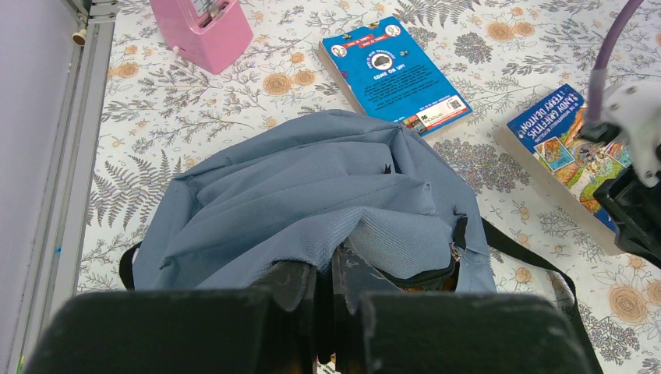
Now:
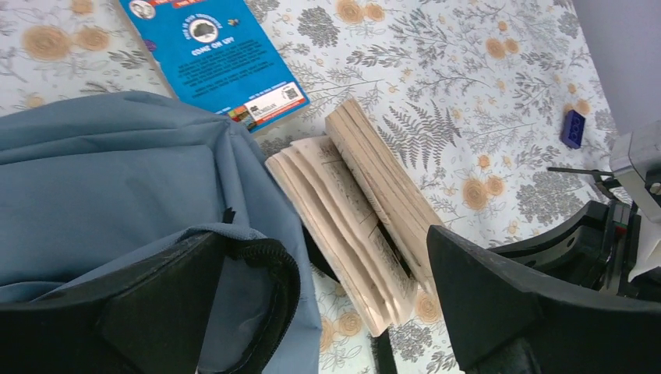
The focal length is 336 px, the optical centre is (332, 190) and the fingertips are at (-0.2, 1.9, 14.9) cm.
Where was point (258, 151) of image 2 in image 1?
[427, 146]
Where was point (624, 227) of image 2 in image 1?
out of view
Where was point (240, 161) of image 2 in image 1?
[413, 152]
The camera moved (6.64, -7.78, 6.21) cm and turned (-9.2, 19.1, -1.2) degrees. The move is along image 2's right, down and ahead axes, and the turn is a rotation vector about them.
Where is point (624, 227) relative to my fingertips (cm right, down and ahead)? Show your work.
In image 1: out of view, so can't triangulate
Estimated depth ≈ 20.2 cm
Right of the camera ≈ 17.8 cm
Down from the camera ≈ 2.3 cm
Offset = (right, down, depth) − fingertips = (17.8, 2.3, 20.2) − (-0.2, 1.9, 14.9) = (18.0, 0.4, 5.3) cm
Between the fingers? no
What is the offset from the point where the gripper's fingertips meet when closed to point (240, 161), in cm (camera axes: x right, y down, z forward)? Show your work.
In image 1: (413, 152)
Lens distortion: small
Without the rotation = (413, 152) rotated by (9.2, -19.1, 1.2) degrees = (301, 98)
Shift in y = 98 − 161 = -63 px
Pixels from centre = 98 − 190 = -92 px
Depth = (focal length × move down − pixels from centre × move ahead) ÷ shift = (336 × (-7.78) − (-92) × 6.21) ÷ (-63) = (-2614.08 − (-571.32)) ÷ (-63) = -2042.76 ÷ (-63) = 32.4 cm
Right of the camera = (x − centre x) × depth ÷ focal length = (240 − 332) × 32.4 ÷ 336 = -8.9 cm
Down from the camera = (y − centre y) × depth ÷ focal length = (161 − 190) × 32.4 ÷ 336 = -2.8 cm
Offset = (right, down, depth) − fingertips = (-8.9, -2.8, 32.4) − (-0.2, 1.9, 14.9) = (-8.7, -4.7, 17.5) cm
Between the fingers? no
